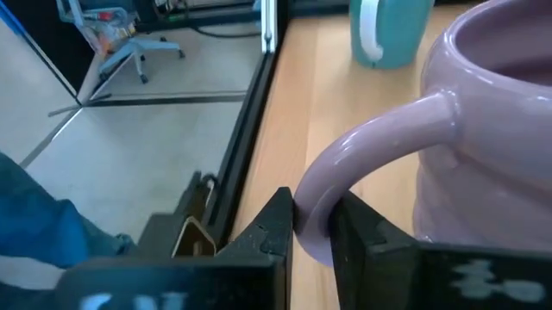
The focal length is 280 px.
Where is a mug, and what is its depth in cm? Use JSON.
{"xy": [388, 21], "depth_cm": 28.3}
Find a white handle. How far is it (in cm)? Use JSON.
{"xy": [373, 48], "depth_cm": 29.5}
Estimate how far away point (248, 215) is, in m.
0.221
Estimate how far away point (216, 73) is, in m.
1.971
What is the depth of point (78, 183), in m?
1.432
